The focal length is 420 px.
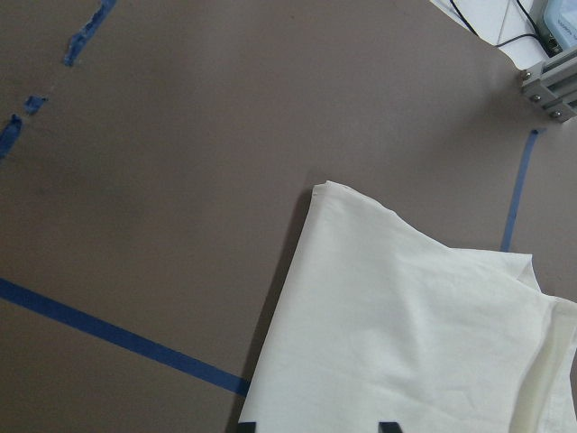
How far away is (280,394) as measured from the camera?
29.2cm

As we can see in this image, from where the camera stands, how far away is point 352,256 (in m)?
0.34

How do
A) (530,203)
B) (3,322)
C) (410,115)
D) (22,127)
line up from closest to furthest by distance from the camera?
1. (3,322)
2. (22,127)
3. (410,115)
4. (530,203)

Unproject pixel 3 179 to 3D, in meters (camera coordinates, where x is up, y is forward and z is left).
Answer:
(0.024, 0.254, 0.174)

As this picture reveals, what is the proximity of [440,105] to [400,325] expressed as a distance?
0.21m

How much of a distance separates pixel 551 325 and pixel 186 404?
13.78 inches

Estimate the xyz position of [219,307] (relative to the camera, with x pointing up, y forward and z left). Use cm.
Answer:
(-6.1, 28.9, 4.8)

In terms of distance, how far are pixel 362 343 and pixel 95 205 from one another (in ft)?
0.71

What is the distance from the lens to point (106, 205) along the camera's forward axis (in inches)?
10.78

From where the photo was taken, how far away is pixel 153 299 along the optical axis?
27.4 cm

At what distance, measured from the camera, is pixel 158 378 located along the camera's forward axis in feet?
0.87

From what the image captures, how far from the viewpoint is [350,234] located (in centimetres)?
33.7

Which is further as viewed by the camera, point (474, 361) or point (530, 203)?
point (530, 203)

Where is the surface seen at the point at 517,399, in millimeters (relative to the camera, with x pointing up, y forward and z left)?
(-161, 374, -204)

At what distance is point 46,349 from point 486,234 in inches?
14.45

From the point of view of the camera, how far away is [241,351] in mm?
289

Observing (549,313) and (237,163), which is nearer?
(237,163)

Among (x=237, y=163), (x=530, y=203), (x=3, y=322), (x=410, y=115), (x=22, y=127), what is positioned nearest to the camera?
(x=3, y=322)

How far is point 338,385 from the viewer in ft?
1.02

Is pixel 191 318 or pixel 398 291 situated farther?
pixel 398 291

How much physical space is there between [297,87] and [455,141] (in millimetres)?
168

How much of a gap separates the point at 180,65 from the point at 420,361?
11.75 inches

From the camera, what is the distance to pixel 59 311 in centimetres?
25.2
